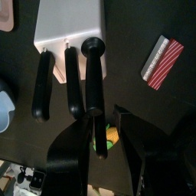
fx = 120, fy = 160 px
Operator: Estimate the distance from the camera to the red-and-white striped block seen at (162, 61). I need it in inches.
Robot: 8.7 inches.
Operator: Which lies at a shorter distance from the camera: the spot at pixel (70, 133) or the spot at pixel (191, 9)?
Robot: The spot at pixel (70, 133).
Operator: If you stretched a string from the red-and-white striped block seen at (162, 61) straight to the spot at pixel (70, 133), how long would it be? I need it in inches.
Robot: 8.1 inches.
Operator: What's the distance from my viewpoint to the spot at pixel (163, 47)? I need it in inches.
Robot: 8.8 inches.
